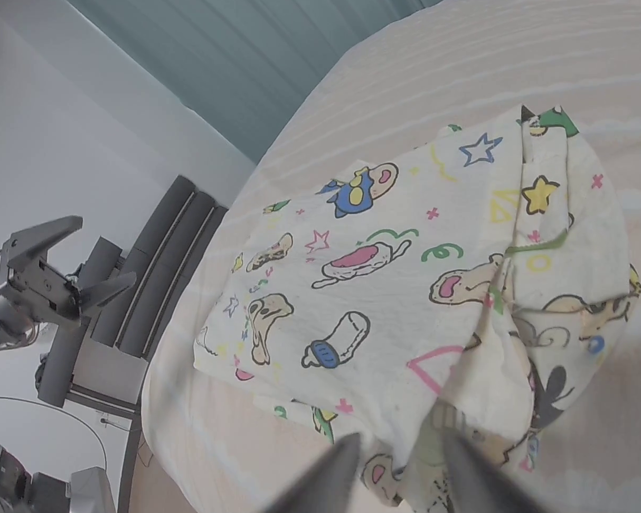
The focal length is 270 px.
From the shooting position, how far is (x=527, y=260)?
10.3 centimetres

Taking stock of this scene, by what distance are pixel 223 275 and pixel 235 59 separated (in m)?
1.713

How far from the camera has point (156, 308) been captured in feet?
5.479

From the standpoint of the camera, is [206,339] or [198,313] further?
[198,313]

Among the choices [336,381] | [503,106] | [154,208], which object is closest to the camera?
[336,381]

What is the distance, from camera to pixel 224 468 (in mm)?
199

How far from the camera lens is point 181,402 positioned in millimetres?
317

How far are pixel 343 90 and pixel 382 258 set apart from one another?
61.0cm

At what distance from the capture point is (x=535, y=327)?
0.087 m

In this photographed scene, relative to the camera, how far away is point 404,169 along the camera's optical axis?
0.570 ft

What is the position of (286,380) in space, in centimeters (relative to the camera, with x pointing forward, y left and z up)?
(11.1, 1.6, -5.2)

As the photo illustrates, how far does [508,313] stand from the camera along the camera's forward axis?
0.087m

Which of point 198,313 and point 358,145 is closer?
point 358,145

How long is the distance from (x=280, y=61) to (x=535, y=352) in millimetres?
1893

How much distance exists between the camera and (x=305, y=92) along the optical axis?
1.651 metres

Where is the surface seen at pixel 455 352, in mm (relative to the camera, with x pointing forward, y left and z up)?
(82, -46, -33)

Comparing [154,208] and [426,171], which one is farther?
[154,208]

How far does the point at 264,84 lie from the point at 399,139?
1750mm

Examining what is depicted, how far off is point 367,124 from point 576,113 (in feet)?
0.918

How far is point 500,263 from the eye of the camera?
4.20 inches

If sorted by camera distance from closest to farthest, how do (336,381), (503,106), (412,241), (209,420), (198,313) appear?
1. (336,381)
2. (412,241)
3. (503,106)
4. (209,420)
5. (198,313)

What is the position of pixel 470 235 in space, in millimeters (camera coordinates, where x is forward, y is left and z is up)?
(129, -78, 13)

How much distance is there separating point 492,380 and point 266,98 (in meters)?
2.067
